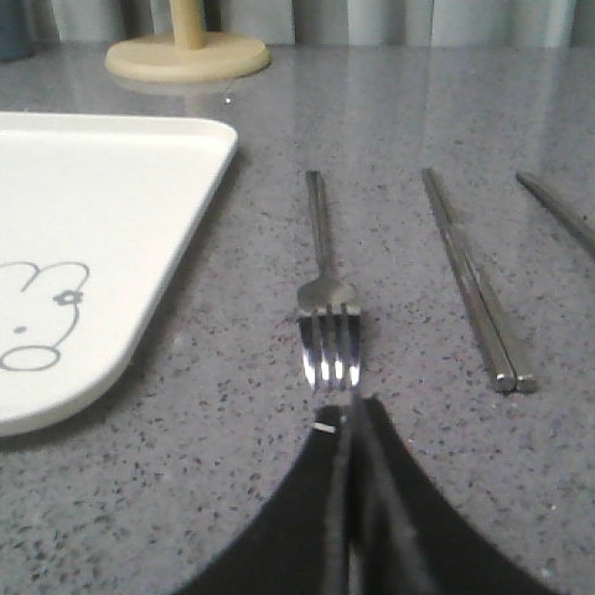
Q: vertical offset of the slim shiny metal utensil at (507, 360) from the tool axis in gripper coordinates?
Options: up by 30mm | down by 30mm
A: down by 30mm
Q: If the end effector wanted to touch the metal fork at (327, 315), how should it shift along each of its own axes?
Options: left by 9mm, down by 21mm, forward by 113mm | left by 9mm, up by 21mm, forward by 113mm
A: left by 9mm, down by 21mm, forward by 113mm
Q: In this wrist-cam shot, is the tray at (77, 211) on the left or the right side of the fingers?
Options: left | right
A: left
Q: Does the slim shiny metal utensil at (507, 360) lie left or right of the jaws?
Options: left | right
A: right
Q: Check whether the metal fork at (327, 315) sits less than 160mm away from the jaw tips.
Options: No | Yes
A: Yes
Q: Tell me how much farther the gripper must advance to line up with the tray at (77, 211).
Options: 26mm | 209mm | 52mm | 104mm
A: 209mm
